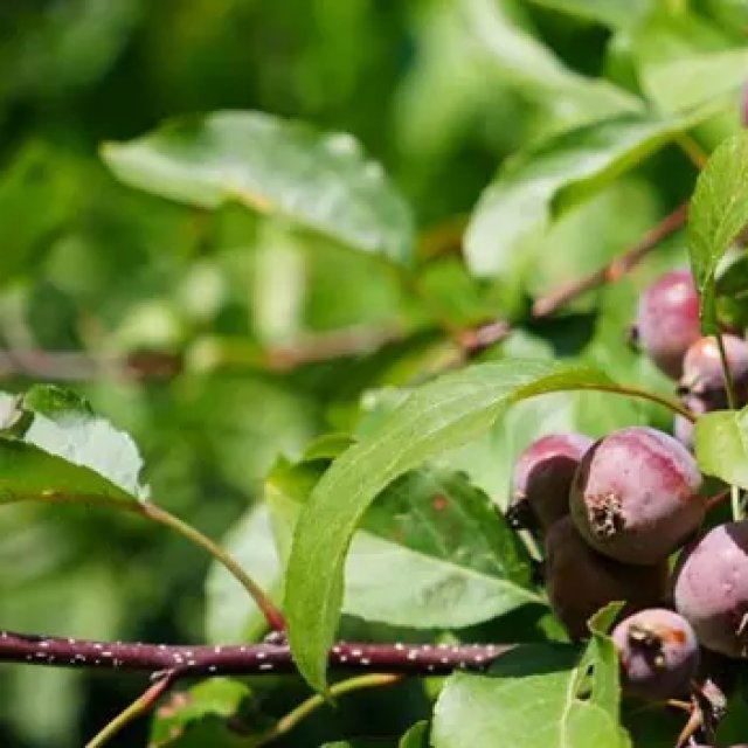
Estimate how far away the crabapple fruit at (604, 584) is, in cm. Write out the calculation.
Opposite edges: (542, 577), (668, 577)
Physical size ≈ 2.0 cm
Size in pixels = 668 - 542 = 126 px
Focal length ≈ 5730 px
Depth = focal length × physical size / size in pixels = 5730 × 2.0 / 126 = 91.0 cm
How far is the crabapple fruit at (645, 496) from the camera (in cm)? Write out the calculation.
Opposite edges: (636, 427), (636, 564)
Physical size ≈ 2.2 cm
Size in pixels = 564 - 427 = 137 px
Depth = focal length × physical size / size in pixels = 5730 × 2.2 / 137 = 92.0 cm
